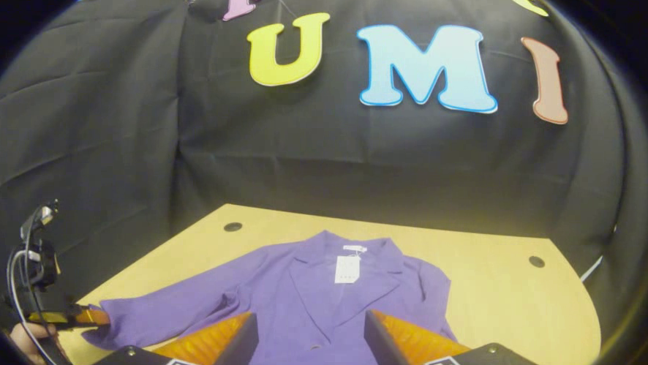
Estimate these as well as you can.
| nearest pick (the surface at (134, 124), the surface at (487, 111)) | The surface at (487, 111) |
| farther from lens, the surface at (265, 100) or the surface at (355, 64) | The surface at (265, 100) |
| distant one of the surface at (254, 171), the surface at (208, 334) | The surface at (254, 171) |
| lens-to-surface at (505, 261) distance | 15.7 inches |
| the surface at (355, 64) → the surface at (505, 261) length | 27.0 inches |
